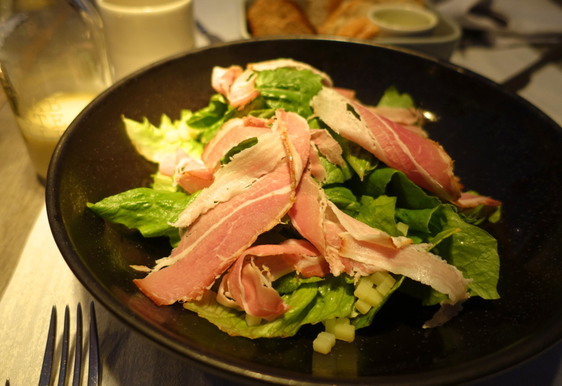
Depth reading at the slice of ham @ <230, 225>? Round it. -> 22 centimetres.
How far away does the green lettuce @ <293, 318> sit from the point where this was shot? Round it. -> 21 centimetres.
